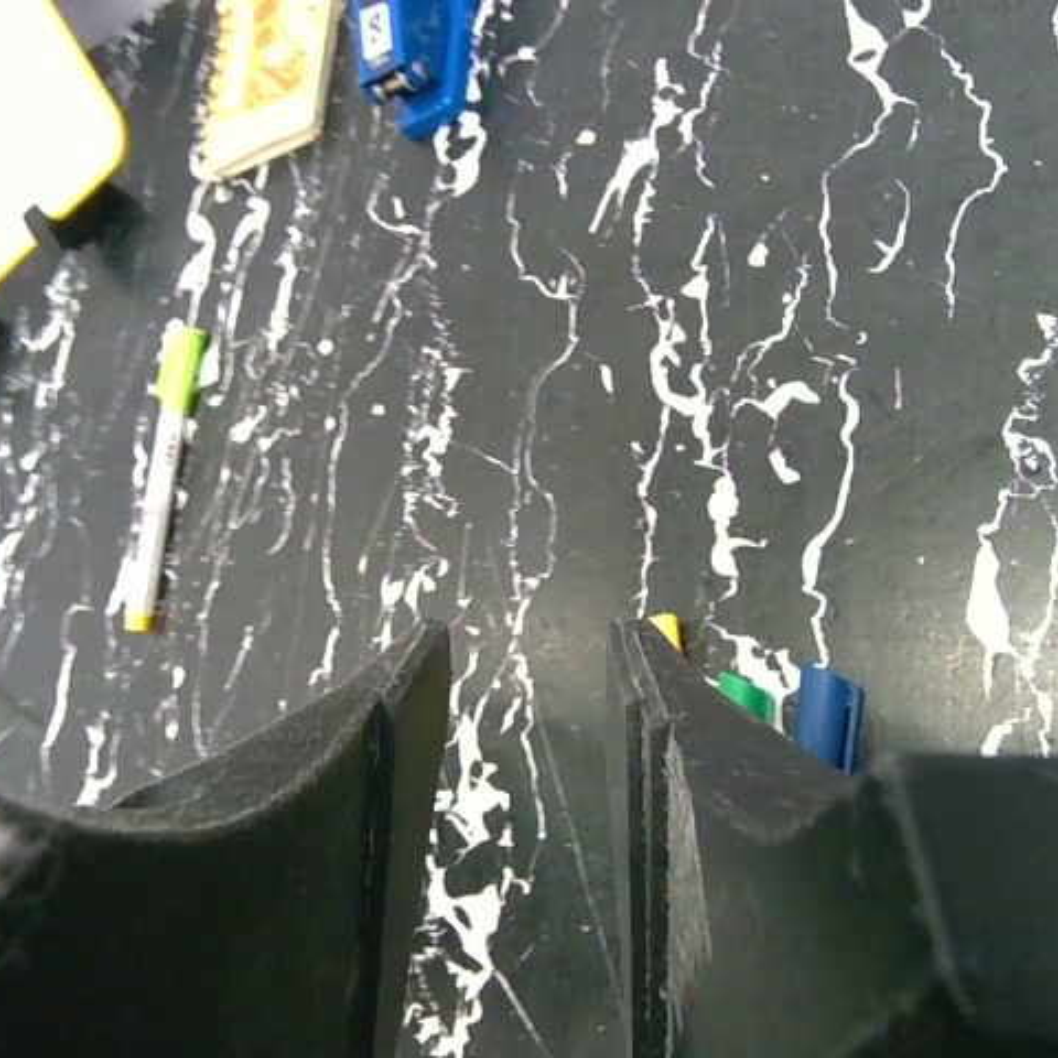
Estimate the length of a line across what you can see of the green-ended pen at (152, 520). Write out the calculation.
Physical size ≈ 14.3 cm
Edge pixels: (132, 631), (187, 328)
Size in pixels = √((187 − 132)² + (631 − 328)²) = 308 px
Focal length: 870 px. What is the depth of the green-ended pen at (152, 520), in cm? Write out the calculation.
Distance from the camera = focal length × physical size ÷ size in pixels = 870 × 14.3 ÷ 308 = 40.4 cm
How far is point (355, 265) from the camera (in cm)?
36.2
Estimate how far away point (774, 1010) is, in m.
0.05
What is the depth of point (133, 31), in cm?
53.1
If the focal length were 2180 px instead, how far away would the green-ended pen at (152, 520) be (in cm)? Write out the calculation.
Distance from the camera = focal length × physical size ÷ size in pixels = 2180 × 14.3 ÷ 308 = 101.2 cm
